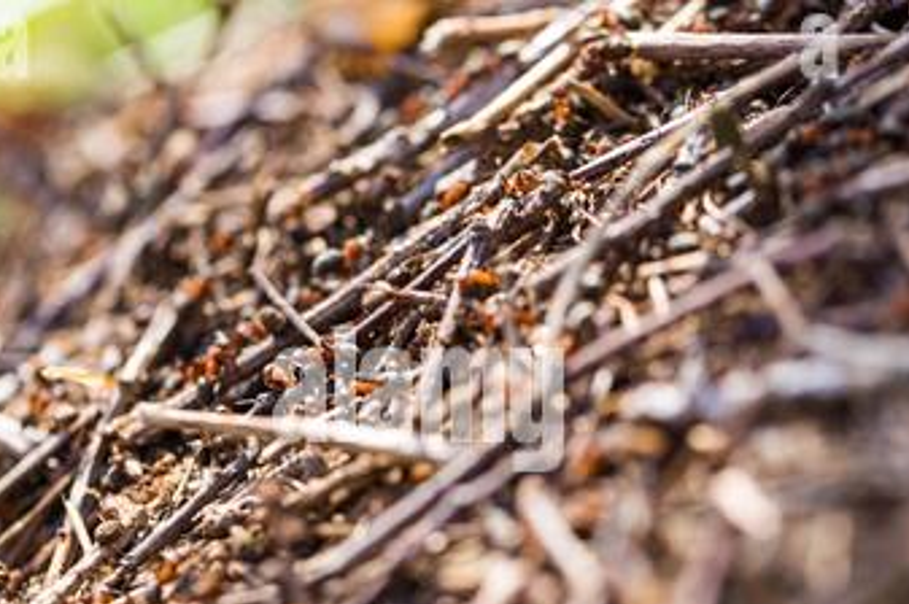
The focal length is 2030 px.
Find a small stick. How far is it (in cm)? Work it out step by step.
Pixel: (300, 432)
Edge pixels: (133, 413), (459, 451)
Apparent span = √((459 - 133)² + (451 - 413)²) = 328 px
True span ≈ 6.0 cm
Depth = focal length · true span / apparent span = 2030 · 6.0 / 328 = 37.1 cm
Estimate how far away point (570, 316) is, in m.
0.369
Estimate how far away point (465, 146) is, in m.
0.465
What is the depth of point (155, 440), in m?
0.433
